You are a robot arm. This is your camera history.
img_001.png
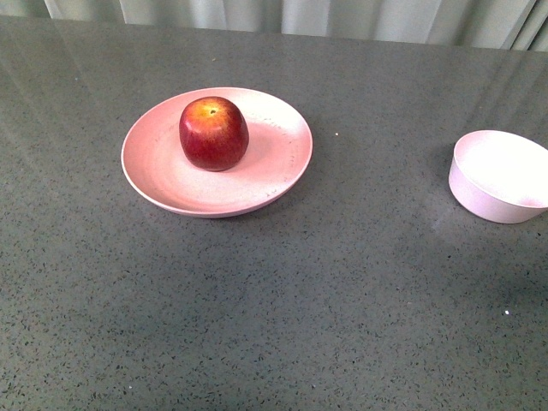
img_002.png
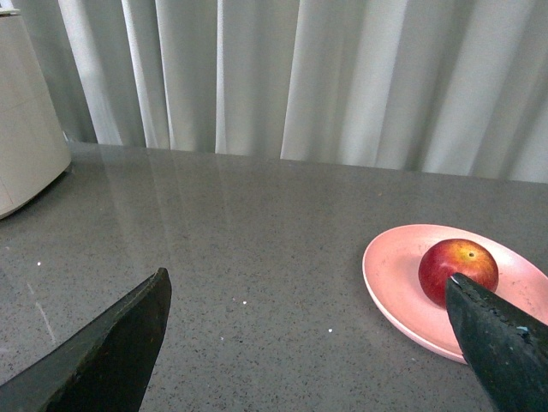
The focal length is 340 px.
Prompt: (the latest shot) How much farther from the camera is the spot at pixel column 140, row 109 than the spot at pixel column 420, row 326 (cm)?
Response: 41.5 cm behind.

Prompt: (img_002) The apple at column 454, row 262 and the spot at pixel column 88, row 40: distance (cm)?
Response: The distance is about 76.1 cm.

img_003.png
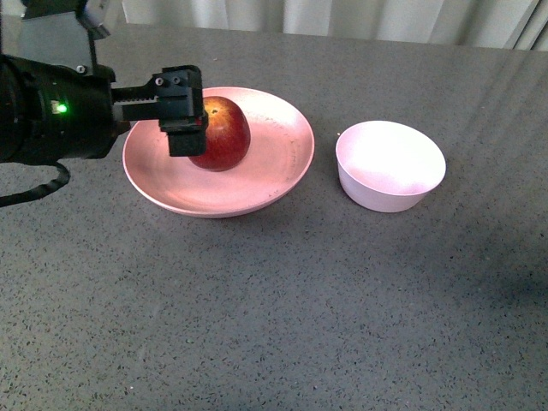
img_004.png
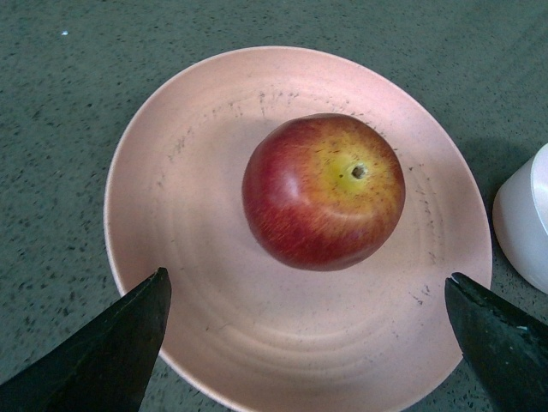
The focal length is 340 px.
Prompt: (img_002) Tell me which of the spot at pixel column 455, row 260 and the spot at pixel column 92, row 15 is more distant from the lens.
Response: That would be the spot at pixel column 92, row 15.

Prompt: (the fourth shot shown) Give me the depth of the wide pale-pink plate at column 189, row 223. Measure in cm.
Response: 19.1 cm, roughly.

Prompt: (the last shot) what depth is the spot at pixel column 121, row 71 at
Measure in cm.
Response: Maybe 22.5 cm.

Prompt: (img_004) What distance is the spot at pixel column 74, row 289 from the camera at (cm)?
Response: 16.7 cm, roughly.

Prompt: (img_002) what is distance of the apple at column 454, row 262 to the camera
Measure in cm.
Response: Depth: 37.0 cm.

